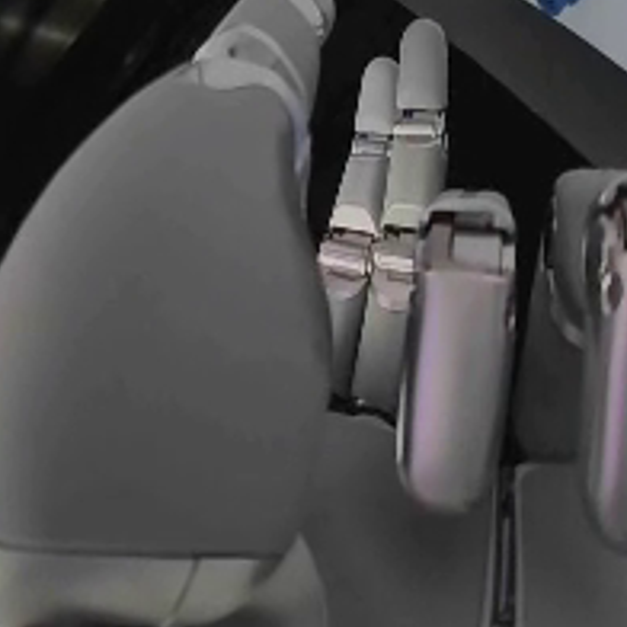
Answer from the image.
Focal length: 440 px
What distance is the spot at pixel (571, 14) from the camera at in cm? Round it.
18
Tell which is farther away: the spot at pixel (20, 190) or the spot at pixel (49, 62).
spot at pixel (20, 190)
What's the length of the vector from the spot at pixel (571, 14) to the spot at pixel (20, 190) in cm? Round it.
133
Give me the depth of the spot at pixel (155, 43). [cm] Round it.
86
Depth estimate for the spot at pixel (65, 46), please. [cm] Round it.
80
